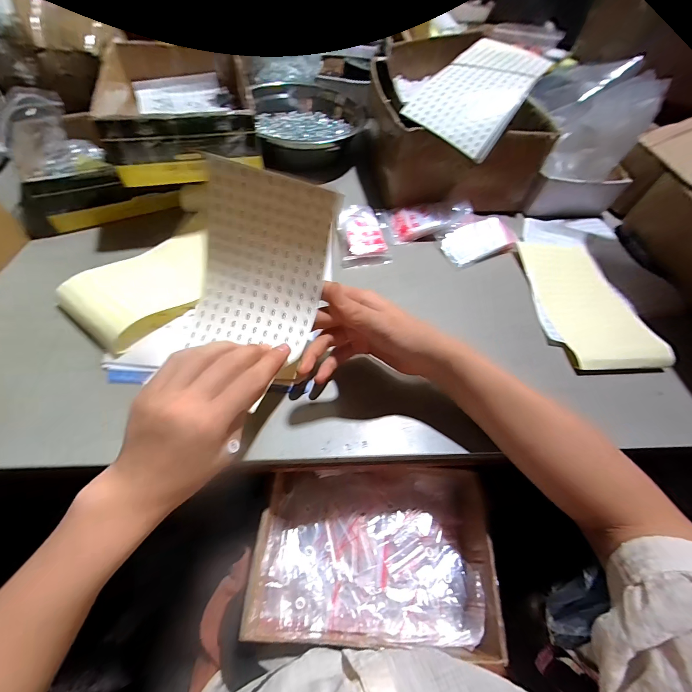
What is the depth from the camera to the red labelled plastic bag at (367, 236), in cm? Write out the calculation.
Edge pixels: (364, 206), (364, 265)
True span across the line of sight ≈ 9.0 cm
Apparent span = 265 - 206 = 59 px
Focal length ≈ 310 px
Depth = focal length × true span / apparent span = 310 × 9.0 / 59 = 47.3 cm
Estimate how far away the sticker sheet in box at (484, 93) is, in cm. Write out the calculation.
Edge pixels: (508, 44), (440, 139)
True span across the line of sight ≈ 17.6 cm
Apparent span = √((508 - 440)² + (139 - 44)²) = 117 px
Depth = focal length × true span / apparent span = 310 × 17.6 / 117 = 46.6 cm
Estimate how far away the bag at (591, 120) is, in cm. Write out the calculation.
Edge pixels: (529, 97), (665, 97)
True span across the line of sight ≈ 25.6 cm
Apparent span = 665 - 529 = 136 px
Depth = focal length × true span / apparent span = 310 × 25.6 / 136 = 58.4 cm
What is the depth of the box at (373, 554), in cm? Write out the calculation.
Edge pixels: (244, 595), (500, 595)
True span across the line of sight ≈ 29.3 cm
Apparent span = 500 - 244 = 256 px
Depth = focal length × true span / apparent span = 310 × 29.3 / 256 = 35.5 cm
